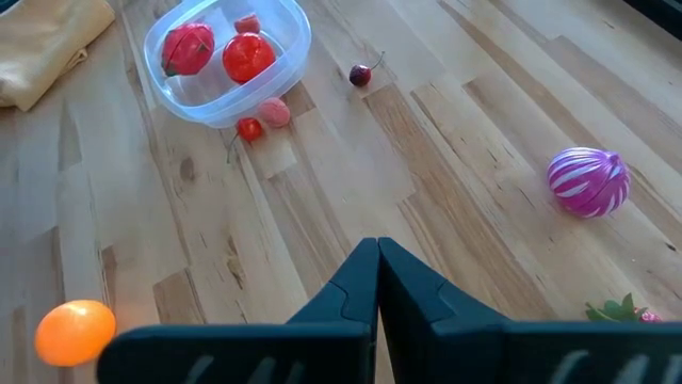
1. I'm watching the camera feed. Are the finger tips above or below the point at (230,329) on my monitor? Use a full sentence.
In the photo, the finger tips are above the point at (230,329).
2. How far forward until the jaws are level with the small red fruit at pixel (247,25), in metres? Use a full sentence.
To be level with the small red fruit at pixel (247,25), the gripper must still advance 0.374 metres.
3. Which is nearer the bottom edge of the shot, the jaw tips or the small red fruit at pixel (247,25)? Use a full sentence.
The jaw tips are nearer the bottom of the shot than the small red fruit at pixel (247,25).
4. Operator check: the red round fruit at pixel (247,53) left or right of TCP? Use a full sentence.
In the photo, the red round fruit at pixel (247,53) is found to the left of the gripper.
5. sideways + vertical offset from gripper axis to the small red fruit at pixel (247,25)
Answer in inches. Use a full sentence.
The in-plane displacement from the gripper axis to the small red fruit at pixel (247,25) amounts to 5.1 inches left and 4.0 inches up.
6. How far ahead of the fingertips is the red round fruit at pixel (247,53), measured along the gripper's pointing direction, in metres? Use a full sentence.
In the pointing direction, the distance still to close between the jaws and the red round fruit at pixel (247,53) is 0.303 metres.
